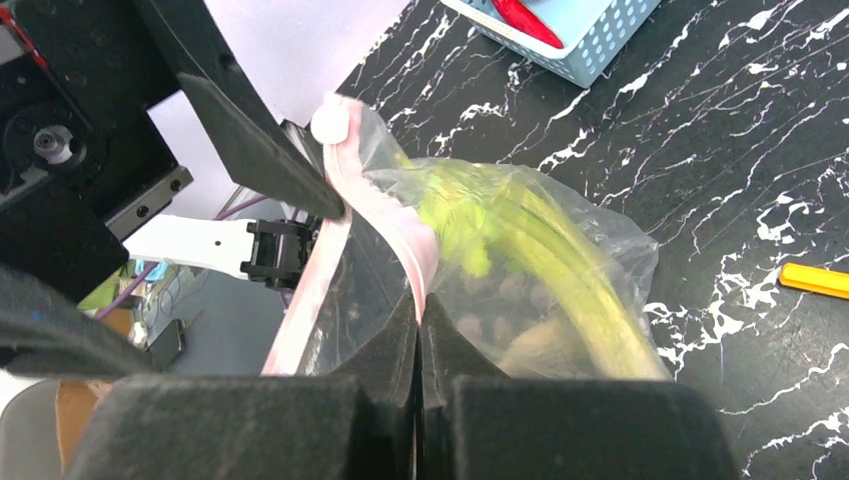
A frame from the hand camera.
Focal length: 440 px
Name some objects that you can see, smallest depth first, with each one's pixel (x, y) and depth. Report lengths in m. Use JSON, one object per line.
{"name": "yellow plastic handle", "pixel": [823, 281], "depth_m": 0.317}
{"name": "blue plastic basket", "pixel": [592, 32], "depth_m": 0.409}

